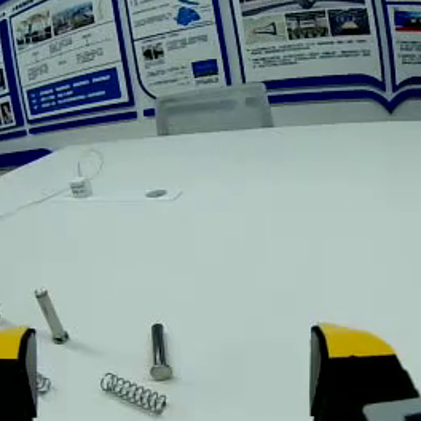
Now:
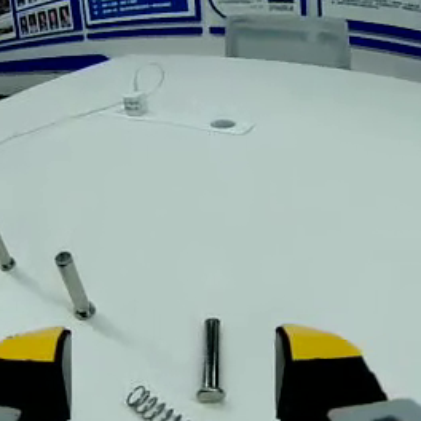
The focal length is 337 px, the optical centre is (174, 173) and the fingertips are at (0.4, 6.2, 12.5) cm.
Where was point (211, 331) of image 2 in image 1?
[157, 332]
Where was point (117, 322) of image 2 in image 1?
[88, 342]
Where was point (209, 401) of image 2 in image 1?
[162, 378]
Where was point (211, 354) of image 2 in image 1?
[157, 348]
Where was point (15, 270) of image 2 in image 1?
[0, 321]
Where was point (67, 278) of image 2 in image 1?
[45, 309]
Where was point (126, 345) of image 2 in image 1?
[96, 355]
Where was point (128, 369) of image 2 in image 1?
[98, 368]
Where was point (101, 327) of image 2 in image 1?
[75, 347]
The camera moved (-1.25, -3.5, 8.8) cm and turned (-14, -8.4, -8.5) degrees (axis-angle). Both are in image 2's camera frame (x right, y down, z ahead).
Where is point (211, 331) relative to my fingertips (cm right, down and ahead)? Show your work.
Match in image 1: (157, 332)
Lens distortion: large, but it has little effect on this depth
With the camera's turn undone = (157, 332) rotated by (14, 8.4, 8.5) degrees = (190, 240)
Parallax in y = 240 - 331 = -91 px
Pixels from centre = 240 - 173 = 67 px
Depth = (focal length × move down - pixels from centre × move ahead) / parallax = (337 × (-3.5) - 67 × 8.8) / (-91) = (-1179.5 - 589.6) / (-91) = -1769.1 / (-91) = 19.4 cm
Right of the camera ≈ 2.3 cm
Down from the camera ≈ 9.8 cm
Offset = (right, down, depth) - fingertips = (2.3, 9.8, 19.4) - (0.4, 6.2, 12.5) = (1.9, 3.6, 6.9) cm
Is that point where the fingertips would close? no
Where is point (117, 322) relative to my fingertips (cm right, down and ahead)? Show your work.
Match in image 1: (88, 342)
Lens distortion: too large to triangulate
Depth by eye ≈ 22.3 cm
Right of the camera ≈ -4.1 cm
Down from the camera ≈ 10.7 cm
Offset = (right, down, depth) - fingertips = (-4.1, 10.7, 22.3) - (0.4, 6.2, 12.5) = (-4.5, 4.5, 9.8) cm
Is that point where the fingertips would close? no
